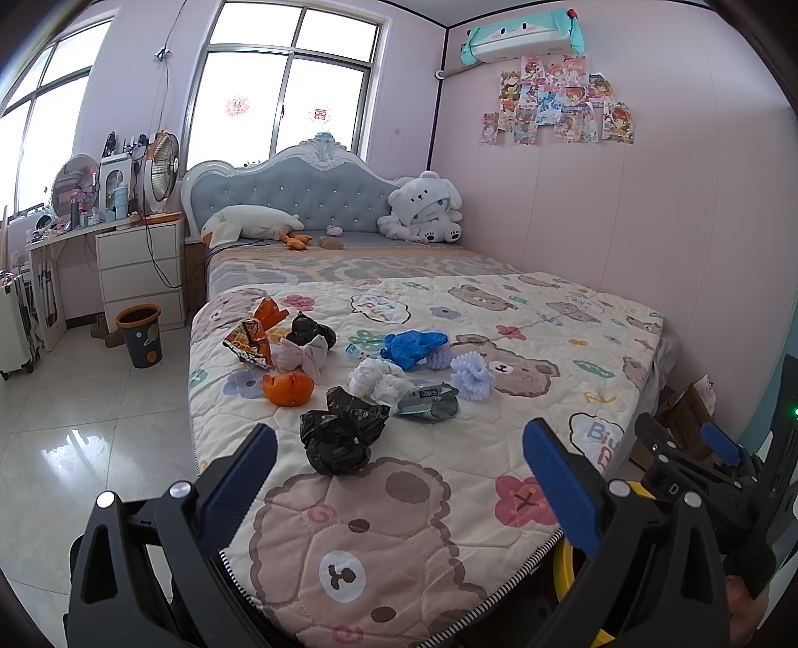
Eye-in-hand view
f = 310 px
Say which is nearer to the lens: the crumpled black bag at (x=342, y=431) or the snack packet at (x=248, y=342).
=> crumpled black bag
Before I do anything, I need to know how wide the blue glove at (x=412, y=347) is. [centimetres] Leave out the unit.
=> 9.7
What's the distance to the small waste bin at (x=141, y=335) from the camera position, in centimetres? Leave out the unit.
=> 112.6
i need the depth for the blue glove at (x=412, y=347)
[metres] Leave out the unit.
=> 0.507
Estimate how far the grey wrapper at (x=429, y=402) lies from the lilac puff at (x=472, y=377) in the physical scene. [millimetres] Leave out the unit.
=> 107
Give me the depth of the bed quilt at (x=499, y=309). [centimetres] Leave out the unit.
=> 90.8
